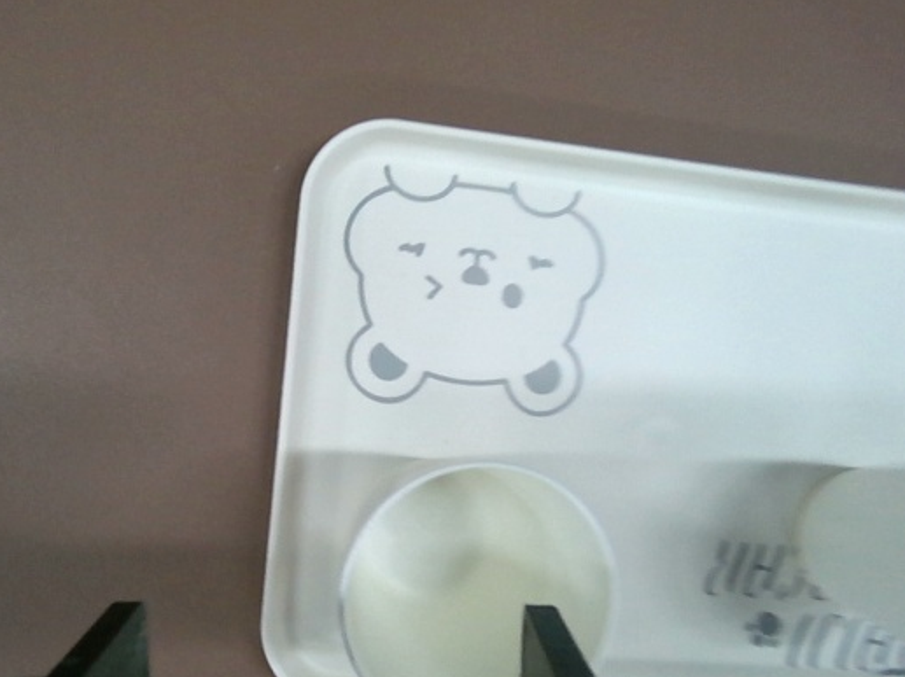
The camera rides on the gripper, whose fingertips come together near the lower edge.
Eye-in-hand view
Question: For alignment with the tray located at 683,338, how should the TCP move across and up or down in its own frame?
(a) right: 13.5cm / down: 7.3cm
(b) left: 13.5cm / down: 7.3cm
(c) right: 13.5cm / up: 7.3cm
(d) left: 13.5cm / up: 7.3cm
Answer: c

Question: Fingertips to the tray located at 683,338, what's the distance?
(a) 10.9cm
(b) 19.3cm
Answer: b

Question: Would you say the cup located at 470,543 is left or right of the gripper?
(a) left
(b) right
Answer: b

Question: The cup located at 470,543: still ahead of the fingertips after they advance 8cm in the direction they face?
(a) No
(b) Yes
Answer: b

